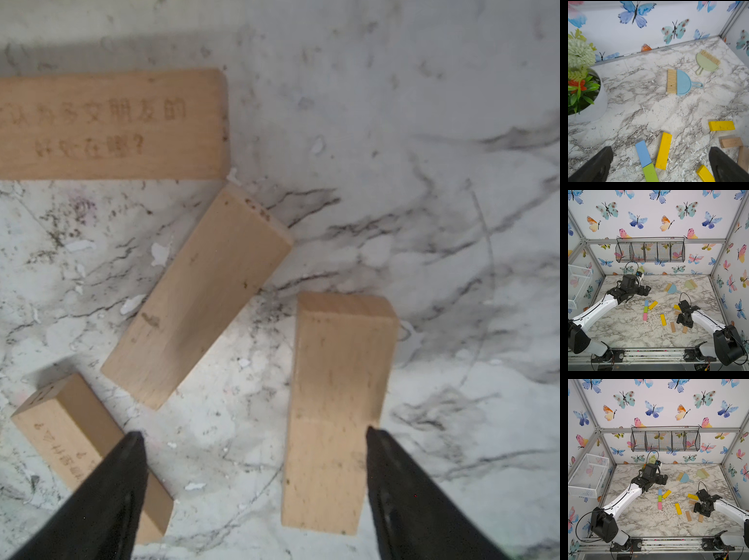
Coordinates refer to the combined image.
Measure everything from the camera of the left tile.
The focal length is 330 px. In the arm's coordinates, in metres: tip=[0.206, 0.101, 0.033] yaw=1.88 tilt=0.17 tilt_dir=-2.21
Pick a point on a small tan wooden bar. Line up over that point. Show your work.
Small tan wooden bar: at (86, 447)
Spot straight below the gripper: (257, 380)
Offset right in the image: about -0.065 m
Offset up in the image: about -0.024 m
Image right, in the arm's axes = (cos(yaw), sin(yaw)) = (cos(1.88), sin(1.88)) = (-0.304, 0.953)
Image up, in the arm's axes = (-sin(yaw), cos(yaw)) = (-0.953, -0.304)
Move = offset right * image right + offset up * image up = -0.065 * (-0.304, 0.953) + (-0.024) * (-0.953, -0.304) = (0.043, -0.055) m
Target = tip + move = (0.206, 0.101) + (0.043, -0.055) = (0.249, 0.046) m
Length of the move = sqrt(0.043^2 + (-0.055)^2) = 0.070 m
Lined up before moving (within 0.02 m)? 0.070 >= 0.02, so no
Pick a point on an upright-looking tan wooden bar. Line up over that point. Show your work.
Upright-looking tan wooden bar: at (337, 407)
Spot straight below the gripper: (257, 380)
Offset right in the image: about 0.027 m
Offset up in the image: about 0.004 m
Image right, in the arm's axes = (cos(yaw), sin(yaw)) = (cos(1.88), sin(1.88)) = (-0.304, 0.953)
Image up, in the arm's axes = (-sin(yaw), cos(yaw)) = (-0.953, -0.304)
Move = offset right * image right + offset up * image up = 0.027 * (-0.304, 0.953) + 0.004 * (-0.953, -0.304) = (-0.012, 0.025) m
Target = tip + move = (0.206, 0.101) + (-0.012, 0.025) = (0.194, 0.126) m
Length of the move = sqrt((-0.012)^2 + 0.025^2) = 0.028 m
Lined up before moving (within 0.02 m)? 0.028 >= 0.02, so no
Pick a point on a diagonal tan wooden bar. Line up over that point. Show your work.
Diagonal tan wooden bar: at (197, 300)
Spot straight below the gripper: (257, 380)
Offset right in the image: about -0.017 m
Offset up in the image: about 0.038 m
Image right, in the arm's axes = (cos(yaw), sin(yaw)) = (cos(1.88), sin(1.88)) = (-0.304, 0.953)
Image up, in the arm's axes = (-sin(yaw), cos(yaw)) = (-0.953, -0.304)
Move = offset right * image right + offset up * image up = -0.017 * (-0.304, 0.953) + 0.038 * (-0.953, -0.304) = (-0.031, -0.028) m
Target = tip + move = (0.206, 0.101) + (-0.031, -0.028) = (0.175, 0.073) m
Length of the move = sqrt((-0.031)^2 + (-0.028)^2) = 0.042 m
Lined up before moving (within 0.02 m)? 0.042 >= 0.02, so no
